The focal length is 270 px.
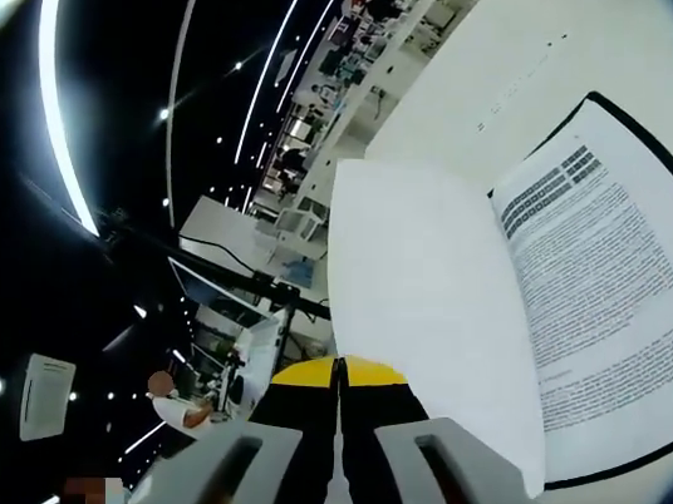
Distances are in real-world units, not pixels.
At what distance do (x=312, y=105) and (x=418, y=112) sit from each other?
5.615 m

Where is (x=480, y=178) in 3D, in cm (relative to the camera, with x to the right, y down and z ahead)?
(19.6, -9.8, 31.3)

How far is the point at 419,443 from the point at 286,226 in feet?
11.186

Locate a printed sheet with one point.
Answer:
(624, 301)

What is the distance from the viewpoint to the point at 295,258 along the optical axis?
415.4 centimetres

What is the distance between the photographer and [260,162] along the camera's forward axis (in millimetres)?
5637

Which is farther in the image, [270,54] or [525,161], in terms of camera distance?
[270,54]

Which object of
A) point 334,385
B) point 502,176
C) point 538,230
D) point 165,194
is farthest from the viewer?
point 165,194

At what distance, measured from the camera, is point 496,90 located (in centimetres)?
32.0

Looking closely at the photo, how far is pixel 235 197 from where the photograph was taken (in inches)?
217.50

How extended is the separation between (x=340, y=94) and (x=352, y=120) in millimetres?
2772

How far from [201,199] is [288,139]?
90.43 inches

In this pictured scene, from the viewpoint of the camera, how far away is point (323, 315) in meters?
0.696

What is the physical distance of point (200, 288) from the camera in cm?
51.7

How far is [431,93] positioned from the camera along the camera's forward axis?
23.11 inches

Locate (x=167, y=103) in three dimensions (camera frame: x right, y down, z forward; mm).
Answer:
(-1907, -1665, 2195)

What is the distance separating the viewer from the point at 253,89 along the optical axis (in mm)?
4155

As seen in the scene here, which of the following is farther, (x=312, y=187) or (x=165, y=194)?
(x=165, y=194)
